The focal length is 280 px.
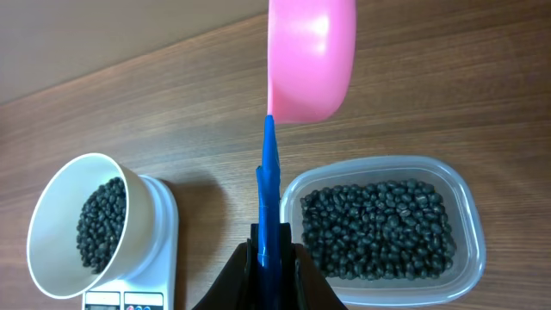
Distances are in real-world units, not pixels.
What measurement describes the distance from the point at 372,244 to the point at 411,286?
0.047 metres

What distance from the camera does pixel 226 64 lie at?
0.447 m

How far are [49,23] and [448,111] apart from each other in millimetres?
612

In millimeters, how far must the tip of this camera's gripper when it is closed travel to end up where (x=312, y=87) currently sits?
73

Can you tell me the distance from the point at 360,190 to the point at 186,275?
0.252 m

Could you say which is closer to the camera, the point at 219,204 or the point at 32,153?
the point at 219,204

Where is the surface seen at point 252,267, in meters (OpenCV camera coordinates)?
(-0.006, 0.033, 0.080)

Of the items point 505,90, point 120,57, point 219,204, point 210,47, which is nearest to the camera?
point 505,90

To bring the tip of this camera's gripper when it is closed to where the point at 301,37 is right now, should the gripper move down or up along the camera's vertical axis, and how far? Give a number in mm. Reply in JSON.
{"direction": "up", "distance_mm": 84}

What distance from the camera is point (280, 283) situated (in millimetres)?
77

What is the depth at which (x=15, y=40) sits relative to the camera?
1.627ft

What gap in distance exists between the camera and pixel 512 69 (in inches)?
11.62

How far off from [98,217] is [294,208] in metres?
0.278

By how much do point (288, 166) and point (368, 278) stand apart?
15.6 centimetres

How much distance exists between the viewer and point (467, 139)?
29.1cm

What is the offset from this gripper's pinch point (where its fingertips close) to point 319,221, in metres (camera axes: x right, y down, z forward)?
(0.049, 0.034, 0.191)

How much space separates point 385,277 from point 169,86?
430 millimetres

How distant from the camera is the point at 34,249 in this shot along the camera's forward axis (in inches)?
13.64

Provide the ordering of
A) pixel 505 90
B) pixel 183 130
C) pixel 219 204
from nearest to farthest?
1. pixel 505 90
2. pixel 219 204
3. pixel 183 130

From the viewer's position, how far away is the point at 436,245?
0.245 meters

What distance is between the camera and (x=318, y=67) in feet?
0.393

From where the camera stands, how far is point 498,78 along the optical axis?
0.976ft

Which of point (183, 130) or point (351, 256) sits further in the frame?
point (183, 130)

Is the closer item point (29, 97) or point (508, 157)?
point (508, 157)

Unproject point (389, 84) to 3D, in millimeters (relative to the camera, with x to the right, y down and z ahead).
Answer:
(143, -85, 340)

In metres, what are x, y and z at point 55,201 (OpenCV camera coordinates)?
(-0.293, 0.064, 0.374)

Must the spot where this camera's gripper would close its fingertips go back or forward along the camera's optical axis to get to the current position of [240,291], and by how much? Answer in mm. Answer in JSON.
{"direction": "back", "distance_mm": 31}
